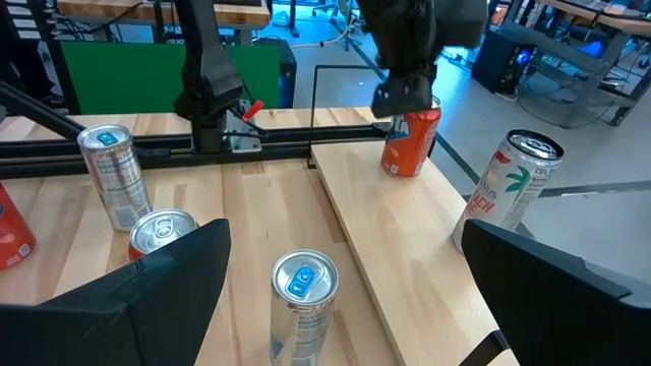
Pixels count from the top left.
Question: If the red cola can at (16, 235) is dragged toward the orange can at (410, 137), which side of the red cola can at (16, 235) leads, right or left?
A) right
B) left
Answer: A

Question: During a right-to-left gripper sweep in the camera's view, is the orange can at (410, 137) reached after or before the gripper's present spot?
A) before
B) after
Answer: A

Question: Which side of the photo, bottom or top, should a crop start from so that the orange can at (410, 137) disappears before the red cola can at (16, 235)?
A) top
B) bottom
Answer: A

